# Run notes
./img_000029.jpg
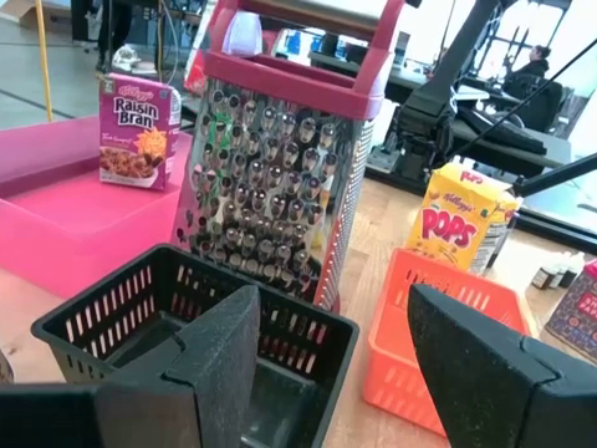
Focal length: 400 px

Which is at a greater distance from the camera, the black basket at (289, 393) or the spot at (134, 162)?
spot at (134, 162)

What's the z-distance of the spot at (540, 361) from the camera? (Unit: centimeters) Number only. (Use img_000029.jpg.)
6.4

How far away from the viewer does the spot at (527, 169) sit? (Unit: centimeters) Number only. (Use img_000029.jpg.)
103.5

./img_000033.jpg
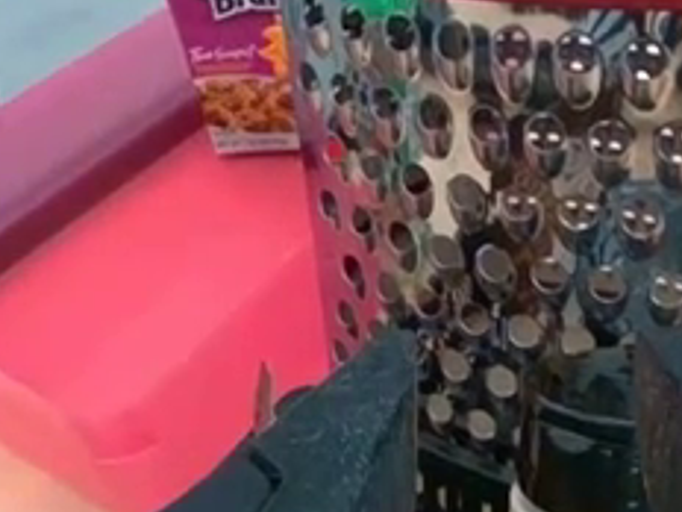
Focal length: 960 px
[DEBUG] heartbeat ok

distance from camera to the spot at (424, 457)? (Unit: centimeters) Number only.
25.3

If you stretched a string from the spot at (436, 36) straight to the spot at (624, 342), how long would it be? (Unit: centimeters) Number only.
7.7

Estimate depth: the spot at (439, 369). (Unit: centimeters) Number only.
24.1

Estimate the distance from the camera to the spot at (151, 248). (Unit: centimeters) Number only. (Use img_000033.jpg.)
43.3

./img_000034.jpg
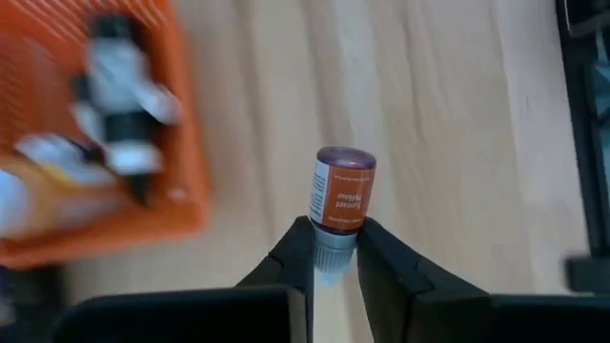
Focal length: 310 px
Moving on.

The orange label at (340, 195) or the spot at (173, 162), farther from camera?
spot at (173, 162)

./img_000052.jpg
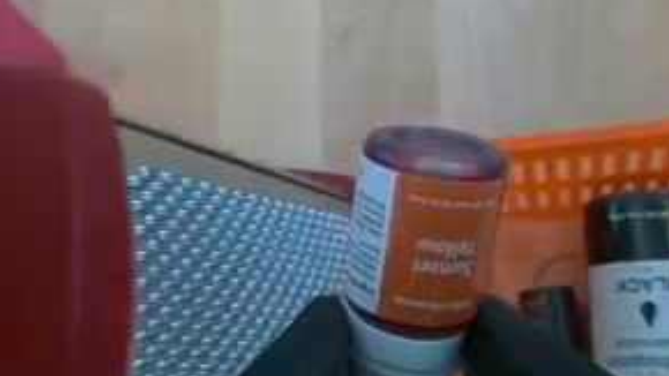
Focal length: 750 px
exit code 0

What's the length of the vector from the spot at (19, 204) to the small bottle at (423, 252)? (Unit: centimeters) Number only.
5.4

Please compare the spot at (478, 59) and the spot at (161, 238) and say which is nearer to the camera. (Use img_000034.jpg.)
spot at (161, 238)

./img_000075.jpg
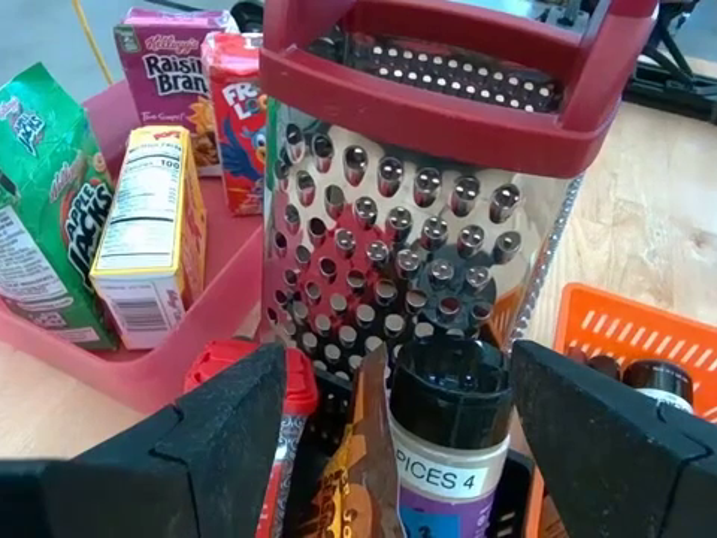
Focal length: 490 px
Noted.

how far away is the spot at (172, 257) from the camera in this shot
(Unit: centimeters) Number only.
23.5

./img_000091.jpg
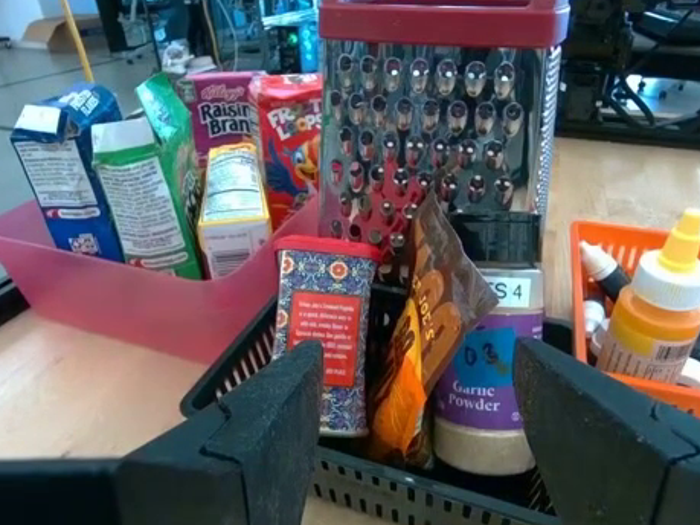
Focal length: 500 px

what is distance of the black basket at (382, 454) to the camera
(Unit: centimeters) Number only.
19.8

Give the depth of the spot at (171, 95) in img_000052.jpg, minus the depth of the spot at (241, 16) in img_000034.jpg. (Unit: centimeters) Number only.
11.3

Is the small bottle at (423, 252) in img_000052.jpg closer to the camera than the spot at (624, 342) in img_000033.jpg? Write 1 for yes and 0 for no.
1

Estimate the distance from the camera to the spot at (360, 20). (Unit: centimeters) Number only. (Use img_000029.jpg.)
24.3

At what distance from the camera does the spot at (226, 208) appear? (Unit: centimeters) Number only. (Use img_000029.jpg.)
27.6

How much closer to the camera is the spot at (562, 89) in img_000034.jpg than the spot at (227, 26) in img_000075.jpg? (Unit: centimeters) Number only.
9.8

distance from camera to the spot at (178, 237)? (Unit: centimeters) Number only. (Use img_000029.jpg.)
29.9

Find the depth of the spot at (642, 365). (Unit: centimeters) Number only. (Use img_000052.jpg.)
22.0

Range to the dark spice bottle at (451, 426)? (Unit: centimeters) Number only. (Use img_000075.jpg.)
15.9

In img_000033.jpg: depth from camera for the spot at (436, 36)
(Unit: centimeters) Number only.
18.4

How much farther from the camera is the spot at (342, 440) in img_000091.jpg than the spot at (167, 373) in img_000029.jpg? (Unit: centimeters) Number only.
14.1

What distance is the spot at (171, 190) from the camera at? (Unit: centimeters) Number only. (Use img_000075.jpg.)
26.4

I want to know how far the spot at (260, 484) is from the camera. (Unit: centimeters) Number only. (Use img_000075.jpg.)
8.5

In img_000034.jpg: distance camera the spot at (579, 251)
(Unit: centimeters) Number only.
22.4

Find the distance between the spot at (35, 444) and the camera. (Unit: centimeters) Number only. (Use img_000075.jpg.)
24.6

